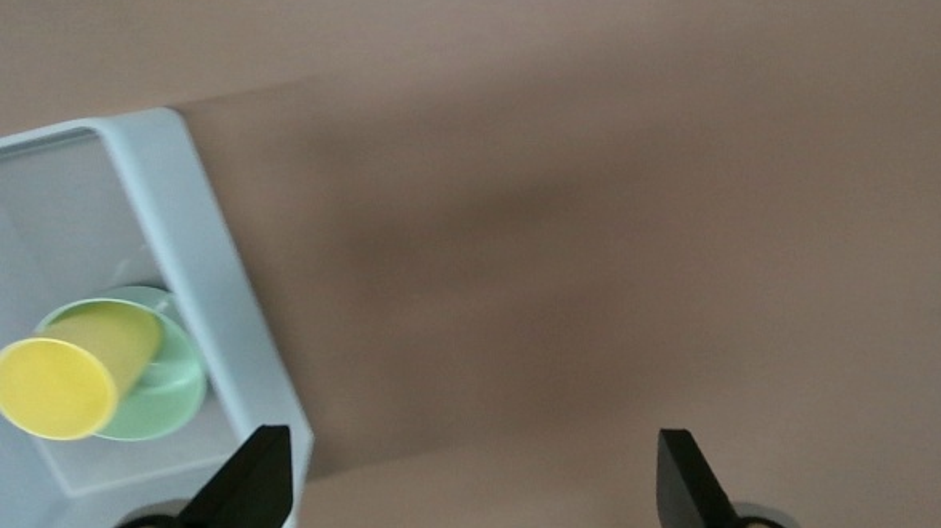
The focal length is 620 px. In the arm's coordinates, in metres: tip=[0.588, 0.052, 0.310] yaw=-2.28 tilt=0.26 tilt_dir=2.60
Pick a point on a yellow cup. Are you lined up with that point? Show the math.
Yellow cup: pixel (63, 376)
Where the gripper would land: (481, 141)
Offset right in the picture: about -0.273 m
Offset up in the picture: about -0.118 m
Picture right, in the arm's axes = (cos(yaw), sin(yaw)) = (cos(-2.28), sin(-2.28)) = (-0.651, -0.759)
Picture up, in the arm's axes = (-sin(yaw), cos(yaw)) = (0.759, -0.651)
Move = offset right * picture right + offset up * picture up = -0.273 * (-0.651, -0.759) + (-0.118) * (0.759, -0.651) = (0.088, 0.284) m
New position = tip + move = (0.588, 0.052) + (0.088, 0.284) = (0.676, 0.336) m
Distance to move = sqrt(0.088^2 + 0.284^2) = 0.297 m
Lined up (within 0.02 m)? 0.297 >= 0.02, so no
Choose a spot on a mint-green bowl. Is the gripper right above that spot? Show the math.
Mint-green bowl: pixel (167, 391)
Where the gripper would land: (481, 141)
Offset right in the picture: about -0.247 m
Offset up in the picture: about -0.173 m
Picture right, in the arm's axes = (cos(yaw), sin(yaw)) = (cos(-2.28), sin(-2.28)) = (-0.651, -0.759)
Picture up, in the arm's axes = (-sin(yaw), cos(yaw)) = (0.759, -0.651)
Move = offset right * picture right + offset up * picture up = -0.247 * (-0.651, -0.759) + (-0.173) * (0.759, -0.651) = (0.029, 0.300) m
New position = tip + move = (0.588, 0.052) + (0.029, 0.300) = (0.617, 0.352) m
Distance to move = sqrt(0.029^2 + 0.300^2) = 0.301 m
Lined up (within 0.02 m)? 0.301 >= 0.02, so no
